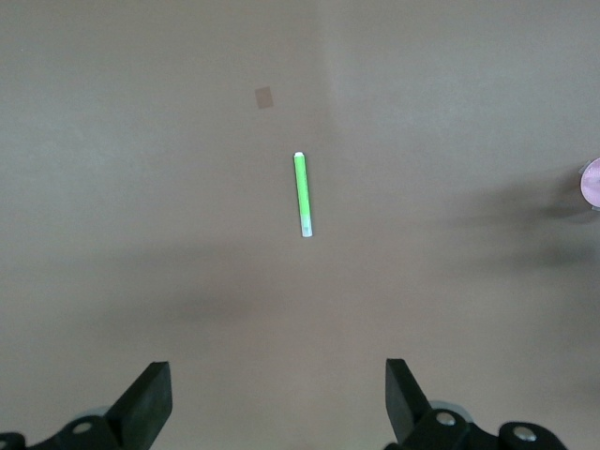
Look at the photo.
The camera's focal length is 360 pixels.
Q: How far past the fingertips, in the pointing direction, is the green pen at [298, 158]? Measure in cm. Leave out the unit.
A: 41.0
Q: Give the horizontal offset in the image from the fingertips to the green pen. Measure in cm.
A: 0.3 right
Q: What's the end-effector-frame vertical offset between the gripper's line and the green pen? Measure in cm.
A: 13.5 up
